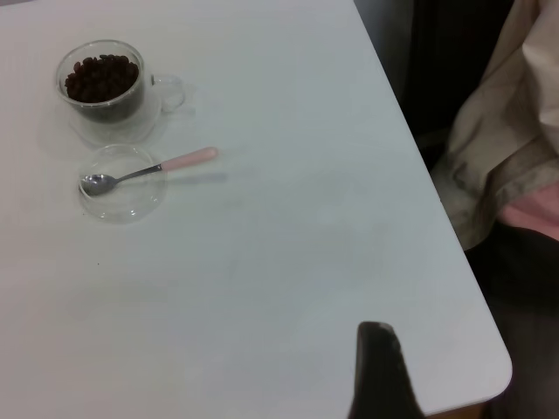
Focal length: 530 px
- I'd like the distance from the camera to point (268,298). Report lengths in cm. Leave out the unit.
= 48.9
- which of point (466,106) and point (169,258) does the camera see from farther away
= point (466,106)
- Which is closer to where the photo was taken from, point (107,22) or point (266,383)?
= point (266,383)
